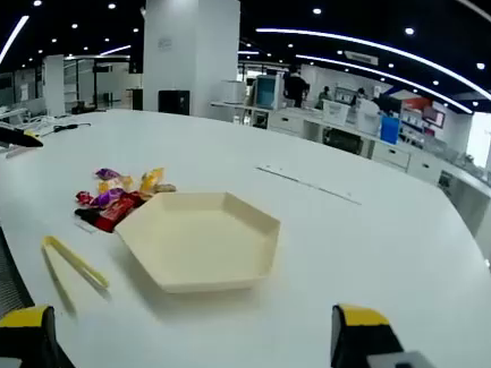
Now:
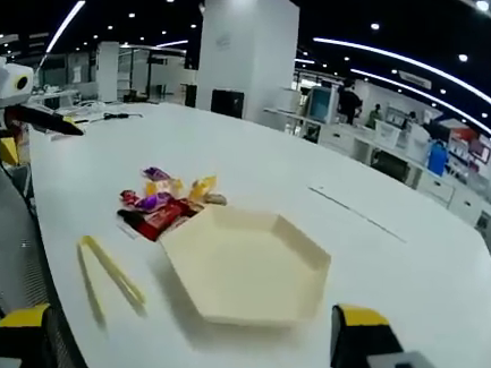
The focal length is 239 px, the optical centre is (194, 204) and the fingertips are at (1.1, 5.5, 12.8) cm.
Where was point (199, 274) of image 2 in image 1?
[155, 254]
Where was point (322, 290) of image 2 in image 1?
[274, 251]
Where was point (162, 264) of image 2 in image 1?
[121, 251]
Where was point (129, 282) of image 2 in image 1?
[92, 271]
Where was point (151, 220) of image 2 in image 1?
[106, 214]
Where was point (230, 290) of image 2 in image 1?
[186, 264]
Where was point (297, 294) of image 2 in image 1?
[251, 259]
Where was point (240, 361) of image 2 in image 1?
[205, 325]
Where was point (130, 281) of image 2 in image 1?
[94, 270]
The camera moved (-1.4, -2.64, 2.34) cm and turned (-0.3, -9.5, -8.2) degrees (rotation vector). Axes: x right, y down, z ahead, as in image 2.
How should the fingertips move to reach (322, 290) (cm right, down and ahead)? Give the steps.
Match in image 1: (274, 251)
Lens distortion: too large to triangulate
Estimated depth: about 22.2 cm
Right of the camera: about 14.1 cm
Down from the camera: about 9.4 cm
Offset = (right, down, depth) - fingertips = (14.1, 9.4, 22.2) - (1.1, 5.5, 12.8) = (13.0, 3.9, 9.4) cm
Between the fingers? no
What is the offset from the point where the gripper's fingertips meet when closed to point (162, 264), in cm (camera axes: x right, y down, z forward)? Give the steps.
Match in image 1: (121, 251)
Lens distortion: small
Corrected for the turn = (121, 251) rotated by (0.3, 9.5, 8.2) degrees = (157, 240)
Disparity in y = 240 - 264 = -24 px
Pixels from centre = 240 - 204 = 36 px
Depth = (focal length * move down - pixels from centre * move ahead) / disparity = (239 * (-2.64) - 36 * 2.34) / (-24) = (-630.96 - 84.24) / (-24) = -715.2 / (-24) = 29.8 cm
Right of the camera: about -4.0 cm
Down from the camera: about 7.7 cm
Offset = (right, down, depth) - fingertips = (-4.0, 7.7, 29.8) - (1.1, 5.5, 12.8) = (-5.1, 2.2, 17.0) cm
Between the fingers? no
